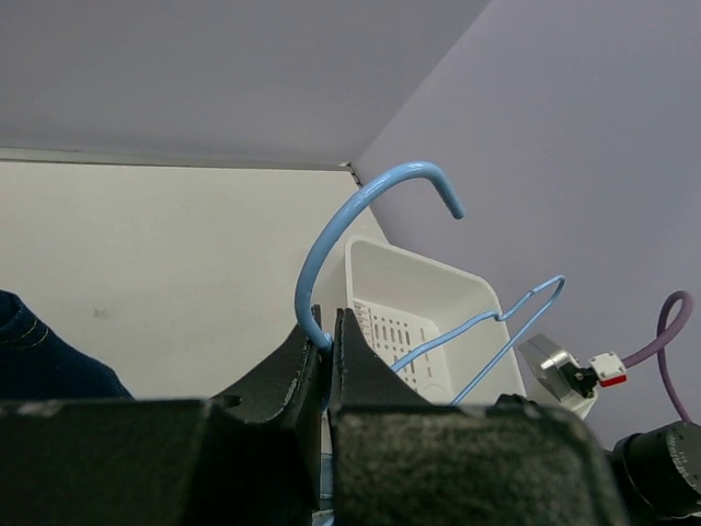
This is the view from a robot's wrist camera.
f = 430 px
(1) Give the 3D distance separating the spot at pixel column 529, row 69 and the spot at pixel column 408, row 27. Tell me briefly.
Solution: They're about 9.3 inches apart.
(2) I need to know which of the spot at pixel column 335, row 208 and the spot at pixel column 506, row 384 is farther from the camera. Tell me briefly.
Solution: That's the spot at pixel column 335, row 208.
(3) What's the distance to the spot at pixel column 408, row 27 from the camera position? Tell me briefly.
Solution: 30.7 inches, roughly.
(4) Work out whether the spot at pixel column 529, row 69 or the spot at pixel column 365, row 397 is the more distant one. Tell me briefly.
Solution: The spot at pixel column 529, row 69 is farther.
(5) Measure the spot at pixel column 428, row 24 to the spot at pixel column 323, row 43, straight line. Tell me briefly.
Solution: Approximately 8.5 inches.
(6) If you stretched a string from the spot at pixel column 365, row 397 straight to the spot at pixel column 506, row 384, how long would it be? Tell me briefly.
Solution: Roughly 29.5 inches in a straight line.
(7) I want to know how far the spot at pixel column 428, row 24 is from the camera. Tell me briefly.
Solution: It's 31.2 inches away.
